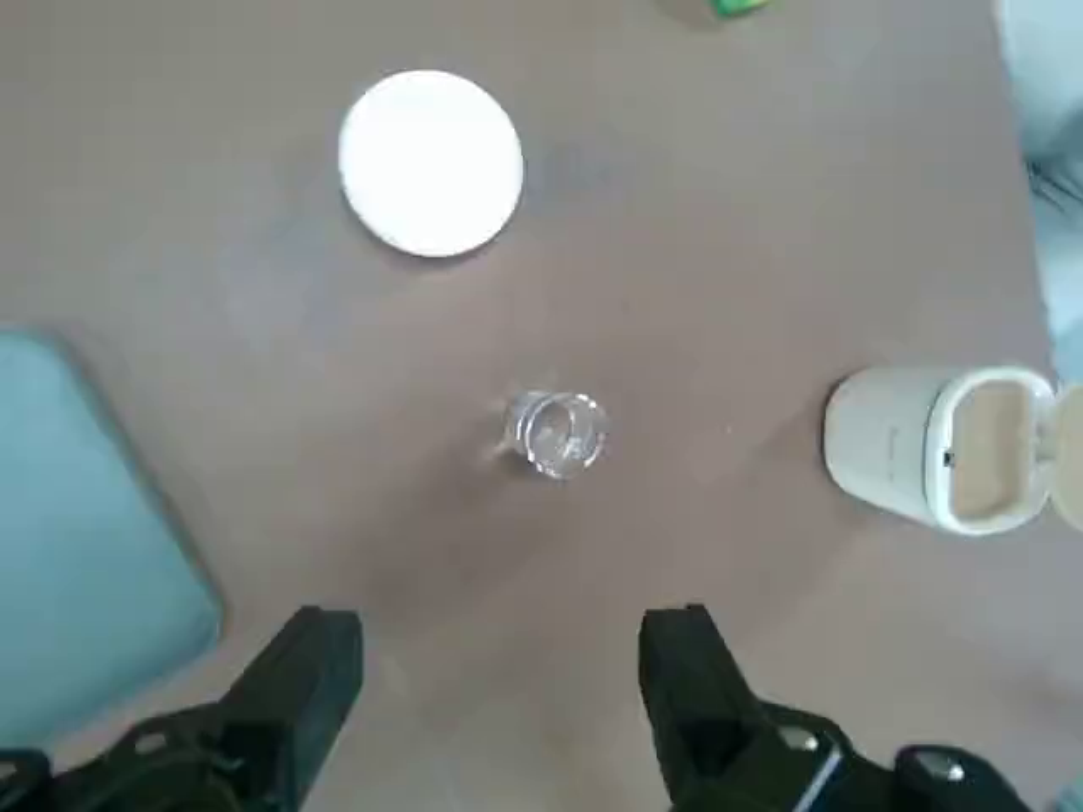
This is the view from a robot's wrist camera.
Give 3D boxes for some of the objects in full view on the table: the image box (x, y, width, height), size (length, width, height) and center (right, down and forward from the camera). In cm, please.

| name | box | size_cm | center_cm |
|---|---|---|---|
| white round plate | [338, 71, 185, 186] | [12.1, 11.7, 4.2] | [-7.8, -16.3, 45.8] |

